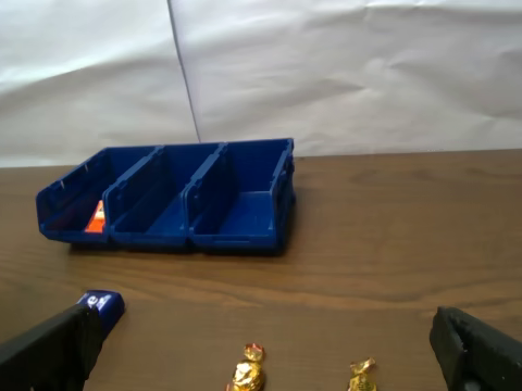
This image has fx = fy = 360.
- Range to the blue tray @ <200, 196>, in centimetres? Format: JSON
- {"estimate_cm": 40.2}
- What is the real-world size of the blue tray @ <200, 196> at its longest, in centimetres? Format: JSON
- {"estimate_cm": 30.7}
